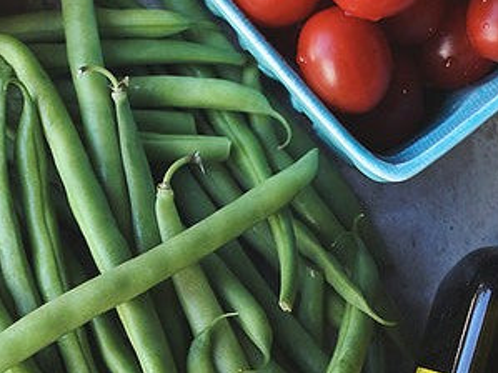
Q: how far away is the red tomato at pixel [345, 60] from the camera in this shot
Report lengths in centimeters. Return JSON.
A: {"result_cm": 51.3}
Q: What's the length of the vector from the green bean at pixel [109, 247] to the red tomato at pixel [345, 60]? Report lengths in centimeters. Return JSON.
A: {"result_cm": 8.6}
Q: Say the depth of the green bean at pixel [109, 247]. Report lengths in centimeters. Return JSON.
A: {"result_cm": 51.1}
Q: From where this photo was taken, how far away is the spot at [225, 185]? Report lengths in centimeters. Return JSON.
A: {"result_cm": 53.7}
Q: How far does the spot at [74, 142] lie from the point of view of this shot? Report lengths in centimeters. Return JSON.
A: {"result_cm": 51.9}
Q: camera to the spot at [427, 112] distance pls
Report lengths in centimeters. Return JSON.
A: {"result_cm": 54.4}
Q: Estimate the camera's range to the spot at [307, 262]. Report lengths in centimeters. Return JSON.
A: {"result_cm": 53.9}
